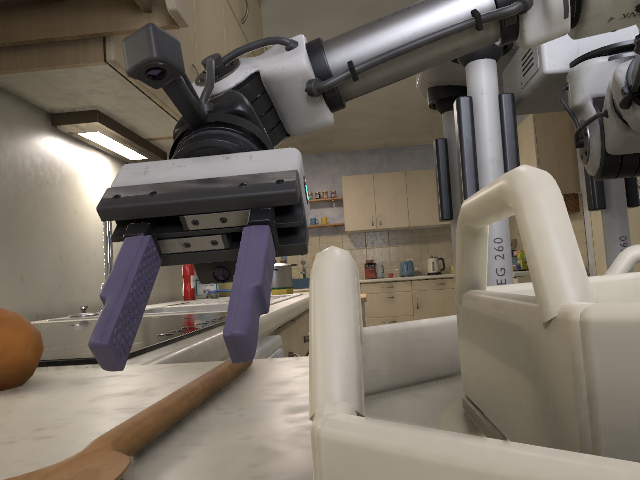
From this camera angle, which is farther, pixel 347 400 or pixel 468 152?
pixel 468 152

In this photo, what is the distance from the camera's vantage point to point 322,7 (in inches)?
129.47

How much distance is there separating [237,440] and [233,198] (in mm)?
129

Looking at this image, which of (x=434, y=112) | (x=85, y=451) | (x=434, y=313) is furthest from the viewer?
(x=434, y=313)

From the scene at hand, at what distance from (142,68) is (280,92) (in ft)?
0.387

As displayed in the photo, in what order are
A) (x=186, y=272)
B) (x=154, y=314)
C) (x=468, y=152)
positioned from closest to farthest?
(x=468, y=152) → (x=154, y=314) → (x=186, y=272)

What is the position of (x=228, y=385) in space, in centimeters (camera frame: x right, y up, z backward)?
(-5.4, -8.6, -31.7)

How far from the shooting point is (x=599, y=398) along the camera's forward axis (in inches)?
3.59

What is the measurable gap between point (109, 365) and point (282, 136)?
0.226 metres

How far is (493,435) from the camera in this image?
6.23 inches

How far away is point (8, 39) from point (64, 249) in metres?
0.546

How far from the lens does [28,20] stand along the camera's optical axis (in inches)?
43.63

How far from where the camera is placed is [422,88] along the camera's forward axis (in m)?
1.138

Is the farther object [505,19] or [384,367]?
[505,19]

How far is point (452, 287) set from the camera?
6326mm

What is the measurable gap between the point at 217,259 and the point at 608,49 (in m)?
0.604

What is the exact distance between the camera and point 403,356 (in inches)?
9.81

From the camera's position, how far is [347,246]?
7020 mm

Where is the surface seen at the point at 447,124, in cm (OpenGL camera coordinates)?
(26.3, 23.8, -110.7)

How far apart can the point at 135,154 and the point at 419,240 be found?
5.540 metres

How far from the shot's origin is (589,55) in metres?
0.688

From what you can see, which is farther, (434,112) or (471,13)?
(434,112)

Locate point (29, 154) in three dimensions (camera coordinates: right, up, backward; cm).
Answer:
(-70.6, 20.8, -130.6)
